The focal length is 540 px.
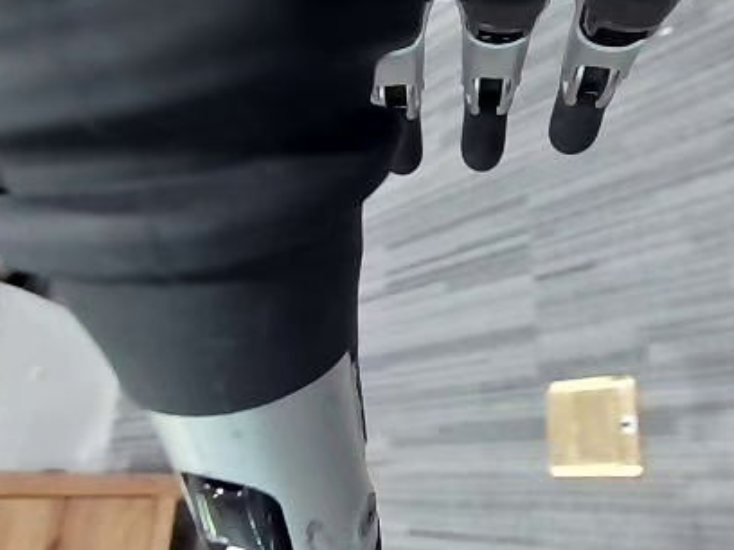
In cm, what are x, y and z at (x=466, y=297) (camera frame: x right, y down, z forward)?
(14.6, 3.2, 77.7)

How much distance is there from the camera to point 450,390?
754 millimetres

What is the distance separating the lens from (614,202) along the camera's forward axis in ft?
2.131

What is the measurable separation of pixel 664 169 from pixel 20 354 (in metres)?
1.504

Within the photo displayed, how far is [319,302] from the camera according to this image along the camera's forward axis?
6.6cm

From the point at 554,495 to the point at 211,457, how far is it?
24.69 inches

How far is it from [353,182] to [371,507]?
0.175 ft

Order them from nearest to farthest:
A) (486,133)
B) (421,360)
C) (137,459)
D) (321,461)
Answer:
(321,461), (486,133), (421,360), (137,459)

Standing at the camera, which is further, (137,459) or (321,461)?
(137,459)

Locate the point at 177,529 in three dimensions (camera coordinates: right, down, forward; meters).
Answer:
(-0.395, 0.535, 1.177)

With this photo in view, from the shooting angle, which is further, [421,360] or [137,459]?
[137,459]

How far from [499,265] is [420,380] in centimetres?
20.8

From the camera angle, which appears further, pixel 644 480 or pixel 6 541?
pixel 6 541

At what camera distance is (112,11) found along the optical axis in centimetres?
4.7

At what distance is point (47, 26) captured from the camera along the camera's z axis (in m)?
0.048

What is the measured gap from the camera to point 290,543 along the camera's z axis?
0.075 m

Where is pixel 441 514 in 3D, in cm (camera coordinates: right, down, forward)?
(10.0, 32.0, 71.0)

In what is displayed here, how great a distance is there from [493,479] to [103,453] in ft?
3.999

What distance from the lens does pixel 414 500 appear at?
74.9 cm

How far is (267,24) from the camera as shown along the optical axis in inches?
1.94

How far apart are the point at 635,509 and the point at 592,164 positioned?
418mm

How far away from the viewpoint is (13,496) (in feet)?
2.899

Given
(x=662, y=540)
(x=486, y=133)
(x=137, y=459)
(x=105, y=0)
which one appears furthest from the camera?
(x=137, y=459)
